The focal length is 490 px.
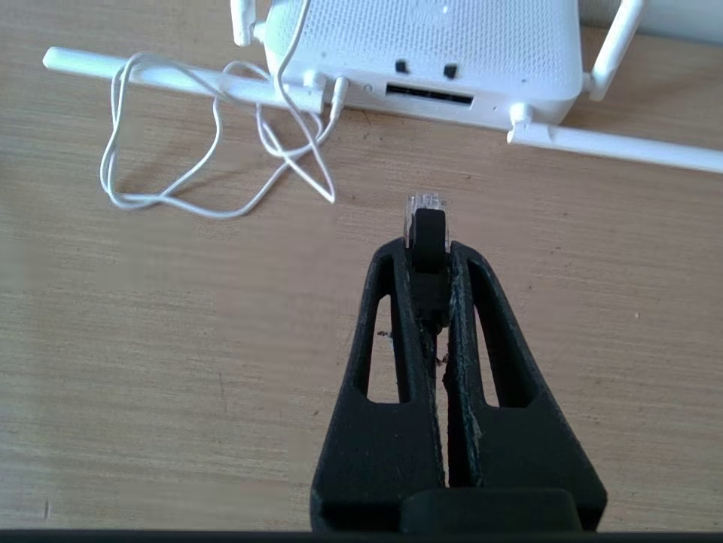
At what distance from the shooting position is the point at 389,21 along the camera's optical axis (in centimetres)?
30.2

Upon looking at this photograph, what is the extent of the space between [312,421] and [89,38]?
0.964 ft

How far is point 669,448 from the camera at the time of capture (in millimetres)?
260

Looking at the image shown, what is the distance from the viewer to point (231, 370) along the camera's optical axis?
25.2 centimetres

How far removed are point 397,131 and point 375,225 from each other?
0.231 ft

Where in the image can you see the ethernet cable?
(427, 226)

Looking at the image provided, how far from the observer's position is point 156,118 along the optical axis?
311 millimetres

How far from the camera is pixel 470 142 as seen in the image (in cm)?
31.5

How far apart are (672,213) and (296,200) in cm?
24.8

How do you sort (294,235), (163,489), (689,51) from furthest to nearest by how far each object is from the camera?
(689,51), (294,235), (163,489)

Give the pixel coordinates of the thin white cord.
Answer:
(199, 159)

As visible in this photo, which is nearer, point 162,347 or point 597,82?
point 162,347

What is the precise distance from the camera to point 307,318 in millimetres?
264

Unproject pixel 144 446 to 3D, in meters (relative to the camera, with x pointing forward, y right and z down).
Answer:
(0.238, -0.104, 0.084)

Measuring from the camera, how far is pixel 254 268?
273 millimetres

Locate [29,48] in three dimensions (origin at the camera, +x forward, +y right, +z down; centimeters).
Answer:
(33.0, -21.9, -14.7)

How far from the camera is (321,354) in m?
0.258

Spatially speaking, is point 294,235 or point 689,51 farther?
point 689,51

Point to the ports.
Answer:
(429, 95)

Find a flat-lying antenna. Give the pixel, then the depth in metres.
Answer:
(638,148), 0.299 metres

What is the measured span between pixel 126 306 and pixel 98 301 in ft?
0.050
